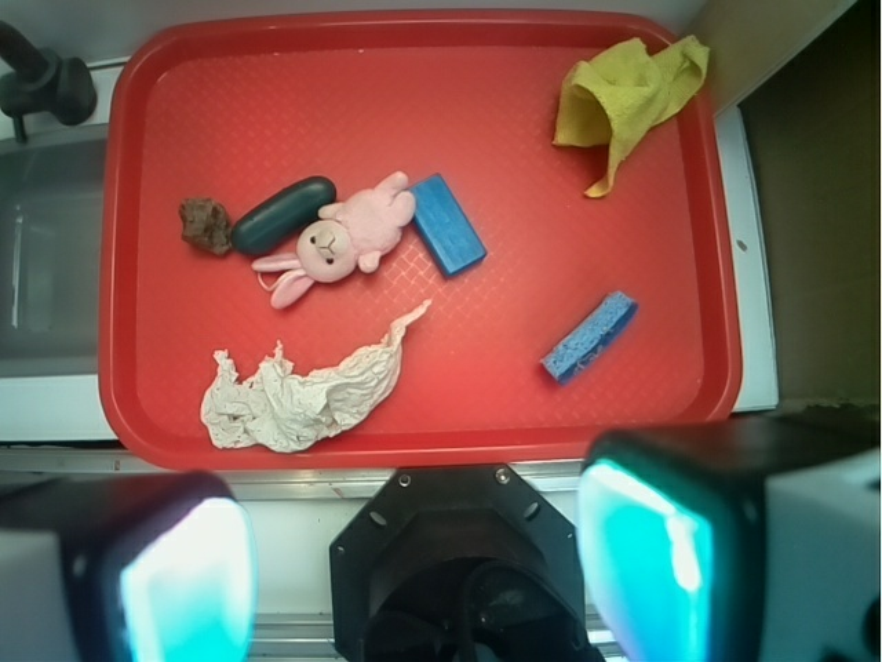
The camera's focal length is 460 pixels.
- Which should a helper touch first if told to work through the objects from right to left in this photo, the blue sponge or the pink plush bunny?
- The blue sponge.
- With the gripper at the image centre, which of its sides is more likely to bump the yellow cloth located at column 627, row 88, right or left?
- Right.
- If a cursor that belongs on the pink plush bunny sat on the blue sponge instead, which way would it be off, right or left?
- Right.
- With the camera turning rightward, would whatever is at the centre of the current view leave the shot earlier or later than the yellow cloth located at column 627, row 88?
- Earlier.
